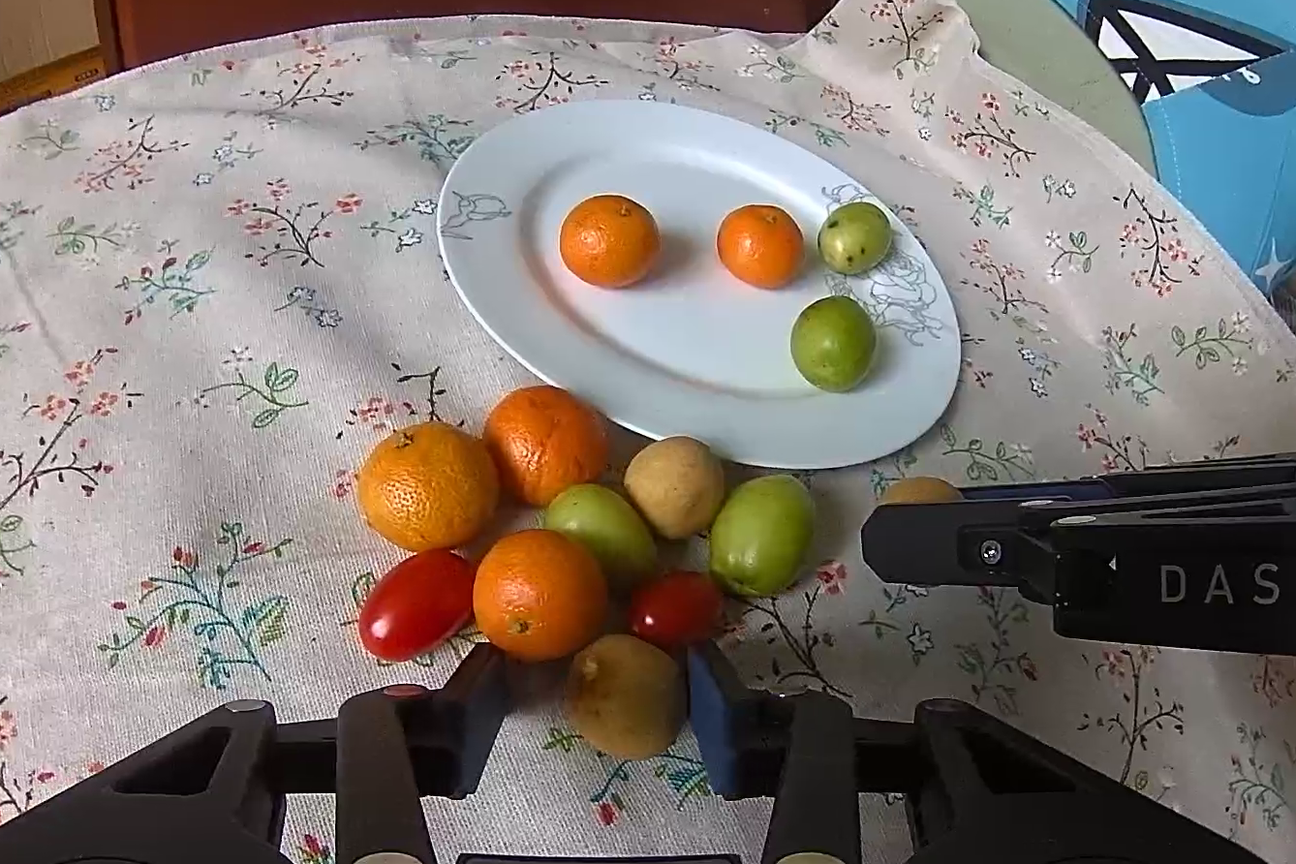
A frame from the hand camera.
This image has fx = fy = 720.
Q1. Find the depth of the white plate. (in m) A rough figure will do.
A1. 0.20

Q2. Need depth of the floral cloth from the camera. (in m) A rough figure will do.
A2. 0.19

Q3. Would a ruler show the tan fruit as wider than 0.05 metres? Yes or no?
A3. no

